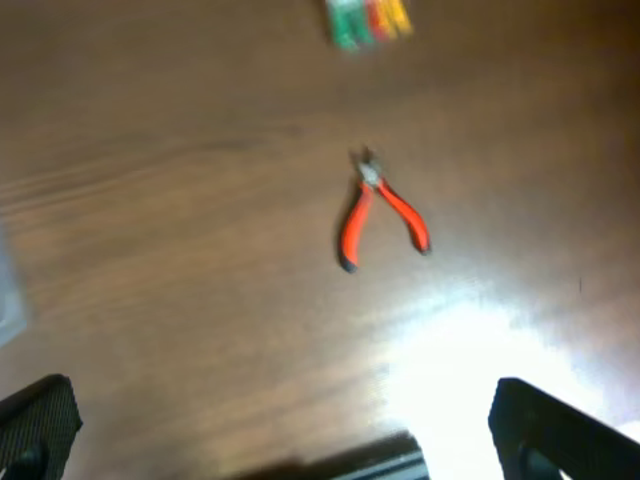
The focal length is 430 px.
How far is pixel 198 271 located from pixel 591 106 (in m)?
0.400

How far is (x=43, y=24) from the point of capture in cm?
35.5

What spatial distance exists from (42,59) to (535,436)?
442 mm

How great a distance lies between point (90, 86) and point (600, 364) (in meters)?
0.556

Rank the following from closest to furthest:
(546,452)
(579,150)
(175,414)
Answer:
(546,452)
(175,414)
(579,150)

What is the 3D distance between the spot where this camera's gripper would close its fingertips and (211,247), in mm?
313

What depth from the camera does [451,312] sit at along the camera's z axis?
1.410 feet

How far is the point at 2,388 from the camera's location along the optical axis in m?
0.379

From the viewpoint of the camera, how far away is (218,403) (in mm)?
408

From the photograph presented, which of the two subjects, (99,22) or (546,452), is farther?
(99,22)

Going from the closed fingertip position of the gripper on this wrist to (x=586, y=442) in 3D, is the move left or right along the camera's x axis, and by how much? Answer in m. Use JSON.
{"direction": "right", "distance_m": 0.050}

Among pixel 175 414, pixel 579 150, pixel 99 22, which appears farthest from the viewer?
pixel 579 150

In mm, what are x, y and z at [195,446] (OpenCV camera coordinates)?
(-121, 200, 409)

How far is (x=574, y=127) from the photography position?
1.407ft

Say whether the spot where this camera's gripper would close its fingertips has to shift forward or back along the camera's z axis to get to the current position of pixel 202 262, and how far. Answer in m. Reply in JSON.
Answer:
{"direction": "forward", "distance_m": 0.298}

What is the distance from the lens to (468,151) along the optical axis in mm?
417

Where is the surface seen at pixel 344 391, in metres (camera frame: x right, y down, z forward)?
(0.023, 0.147, 0.423)

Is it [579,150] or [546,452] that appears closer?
[546,452]

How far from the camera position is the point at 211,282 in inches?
15.58

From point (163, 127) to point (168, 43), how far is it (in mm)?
74

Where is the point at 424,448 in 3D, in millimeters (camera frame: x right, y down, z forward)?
(103, 208, 440)

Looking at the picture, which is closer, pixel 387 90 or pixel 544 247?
pixel 387 90

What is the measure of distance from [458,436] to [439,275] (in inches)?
6.49

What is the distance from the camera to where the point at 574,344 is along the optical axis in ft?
1.476

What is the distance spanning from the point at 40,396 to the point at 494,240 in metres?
0.414

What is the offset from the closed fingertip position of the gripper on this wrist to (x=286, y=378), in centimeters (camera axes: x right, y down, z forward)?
(-2.4, 9.8, 32.0)

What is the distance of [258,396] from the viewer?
412 millimetres
